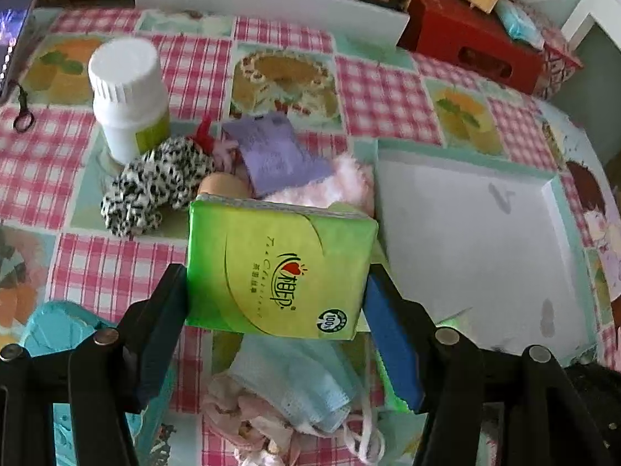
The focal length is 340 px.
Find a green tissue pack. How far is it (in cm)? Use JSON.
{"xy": [275, 268], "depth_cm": 10.8}
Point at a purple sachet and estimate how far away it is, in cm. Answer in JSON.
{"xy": [278, 164], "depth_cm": 25.5}
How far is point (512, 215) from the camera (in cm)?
32.1
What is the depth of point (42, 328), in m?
0.127
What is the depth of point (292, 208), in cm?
11.1
